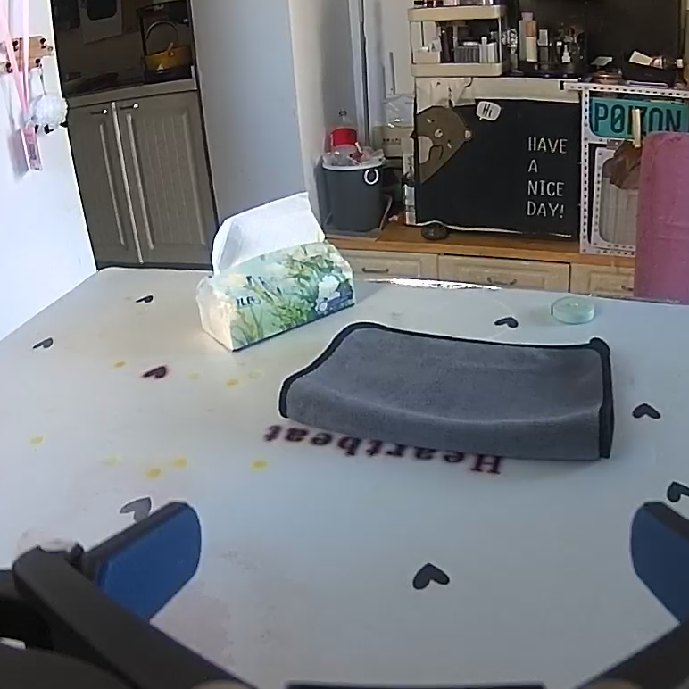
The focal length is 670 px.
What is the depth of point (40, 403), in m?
0.599
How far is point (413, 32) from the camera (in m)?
2.232
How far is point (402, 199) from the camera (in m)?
2.583
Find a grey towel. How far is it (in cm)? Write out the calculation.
Pixel: (453, 394)
Edge pixels: (287, 379), (612, 402)
Size in the image = √((612 - 287)² + (402 - 379)²) = 326 px
True size ≈ 30.6 cm
Depth = focal length × true size / size in the image = 670 × 30.6 / 326 = 62.9 cm
